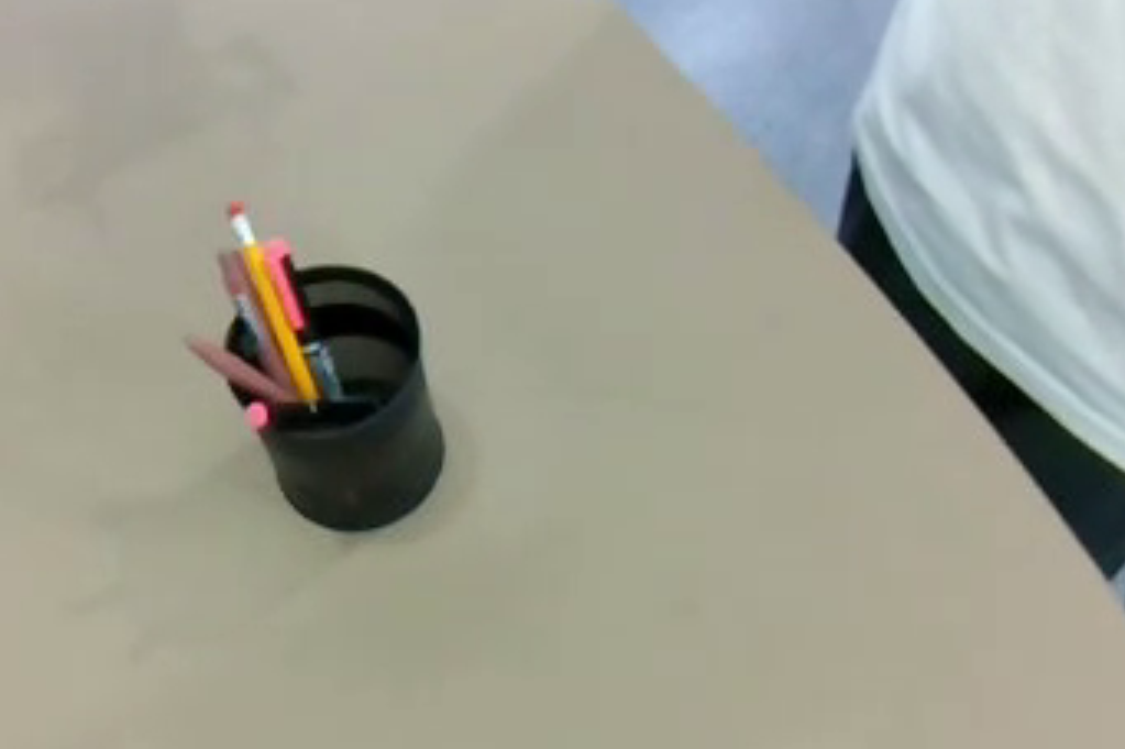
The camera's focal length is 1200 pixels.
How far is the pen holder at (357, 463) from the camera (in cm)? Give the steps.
Actual size ~ 11.9 cm
Edge pixels: (353, 268), (353, 529)
Apparent size = 529 - 268 = 261 px
Distance = focal length * actual size / apparent size = 1200 * 11.9 / 261 = 54.7 cm
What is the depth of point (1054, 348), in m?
0.63
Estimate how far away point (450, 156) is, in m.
0.65
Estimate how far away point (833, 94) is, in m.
1.82
